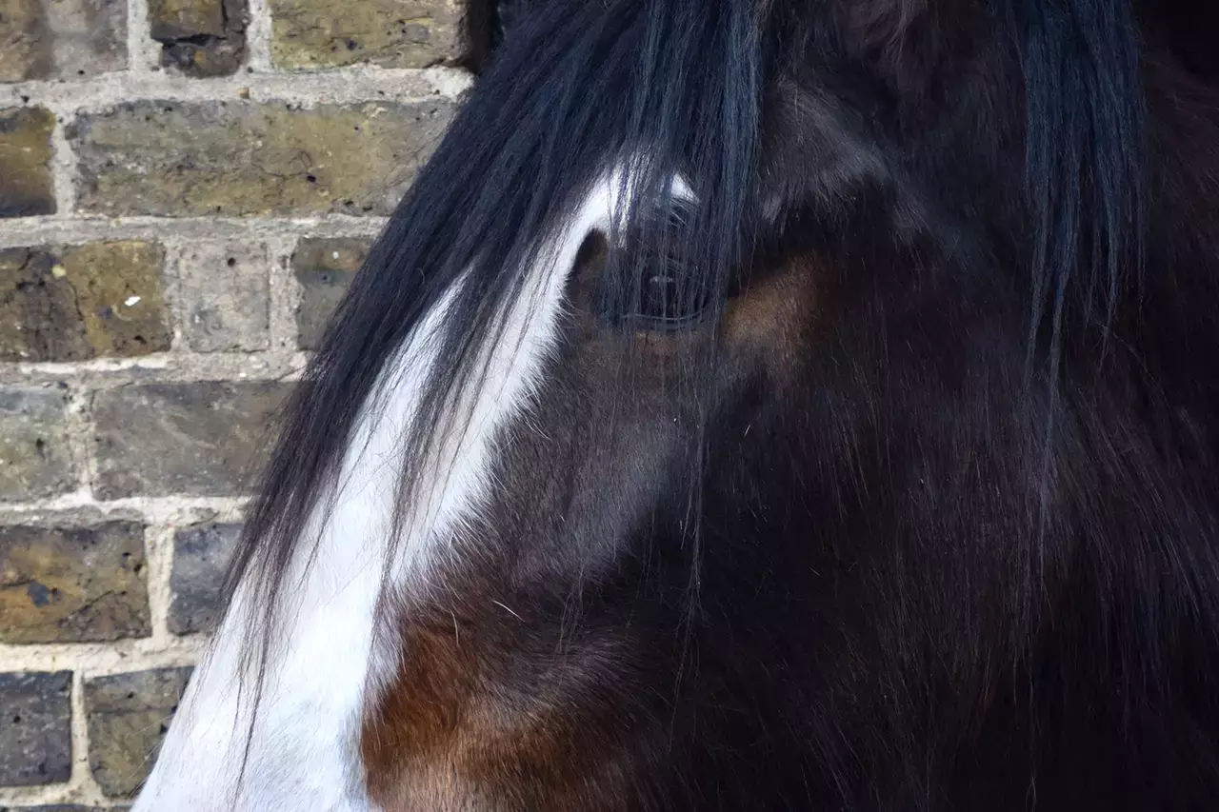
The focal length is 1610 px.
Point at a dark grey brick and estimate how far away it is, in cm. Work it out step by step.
Location: (183, 438)
Opposite edges: (98, 452), (270, 421)
Size in the image = √((270 - 98)² + (452 - 421)²) = 175 px
True size ≈ 9.6 cm
Distance from the camera = focal length × true size / size in the image = 1610 × 9.6 / 175 = 88.3 cm
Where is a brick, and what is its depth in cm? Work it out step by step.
Location: (250, 155)
Opposite edges: (78, 166), (429, 151)
Size in the image = √((429 - 78)² + (166 - 151)²) = 351 px
True size ≈ 19.2 cm
Distance from the camera = focal length × true size / size in the image = 1610 × 19.2 / 351 = 88.1 cm
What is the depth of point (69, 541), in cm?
87.9
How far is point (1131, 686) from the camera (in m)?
0.633
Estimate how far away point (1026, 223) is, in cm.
61.4
